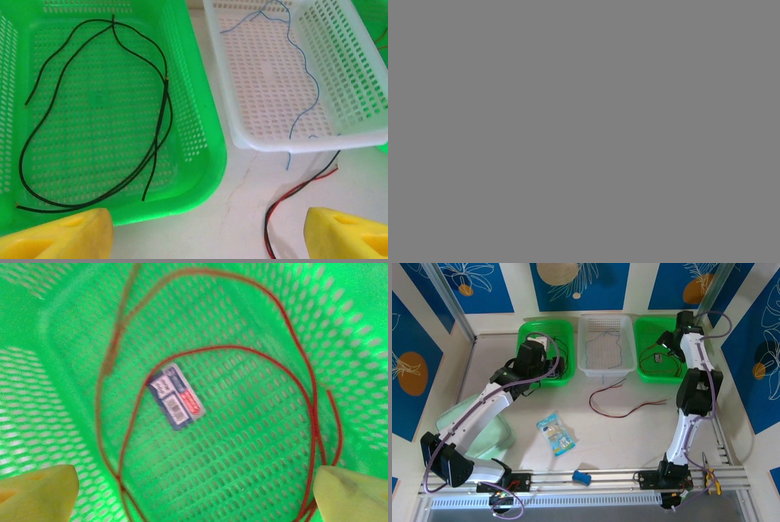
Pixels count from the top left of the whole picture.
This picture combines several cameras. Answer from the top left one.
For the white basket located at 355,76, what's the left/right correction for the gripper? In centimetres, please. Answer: 24.0 to the right
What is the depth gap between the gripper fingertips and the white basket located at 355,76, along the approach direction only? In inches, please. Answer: 13.7
